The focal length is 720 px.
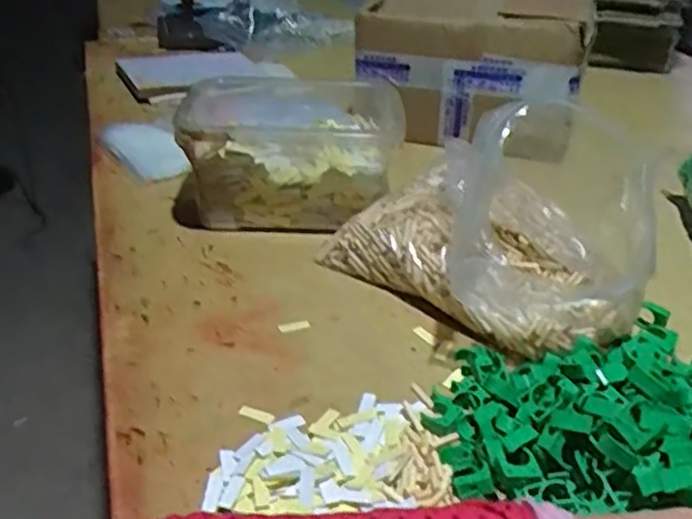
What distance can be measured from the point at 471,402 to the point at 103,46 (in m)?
1.047

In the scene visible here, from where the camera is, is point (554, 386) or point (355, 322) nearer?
point (554, 386)

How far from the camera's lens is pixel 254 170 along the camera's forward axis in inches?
28.86

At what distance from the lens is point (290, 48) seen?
137.4cm

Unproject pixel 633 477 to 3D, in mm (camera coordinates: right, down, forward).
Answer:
(173, 132, 440)

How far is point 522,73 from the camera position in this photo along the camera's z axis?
0.907 meters

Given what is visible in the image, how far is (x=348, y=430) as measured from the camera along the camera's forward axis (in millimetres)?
525

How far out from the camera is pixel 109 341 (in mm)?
615

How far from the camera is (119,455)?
0.498 meters

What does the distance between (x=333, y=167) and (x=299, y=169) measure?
0.154 feet

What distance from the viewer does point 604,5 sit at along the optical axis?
127.8 cm

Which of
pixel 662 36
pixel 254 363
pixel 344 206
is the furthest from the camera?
pixel 662 36

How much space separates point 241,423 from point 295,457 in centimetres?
5.4

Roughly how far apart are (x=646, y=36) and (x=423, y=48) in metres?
0.580

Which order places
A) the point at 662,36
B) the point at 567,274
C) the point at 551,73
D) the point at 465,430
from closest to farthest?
the point at 465,430 < the point at 567,274 < the point at 551,73 < the point at 662,36

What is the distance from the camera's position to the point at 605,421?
45.8 cm

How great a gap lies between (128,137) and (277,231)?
0.300 meters

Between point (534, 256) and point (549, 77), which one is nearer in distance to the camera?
point (534, 256)

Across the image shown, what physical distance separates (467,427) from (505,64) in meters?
0.544

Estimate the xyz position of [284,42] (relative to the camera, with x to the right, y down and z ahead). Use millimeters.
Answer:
(-119, -424, 1387)

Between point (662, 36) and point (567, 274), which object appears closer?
point (567, 274)

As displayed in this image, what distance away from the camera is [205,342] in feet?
1.986

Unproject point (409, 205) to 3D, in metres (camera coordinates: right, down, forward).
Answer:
(0.060, -0.052, 0.682)
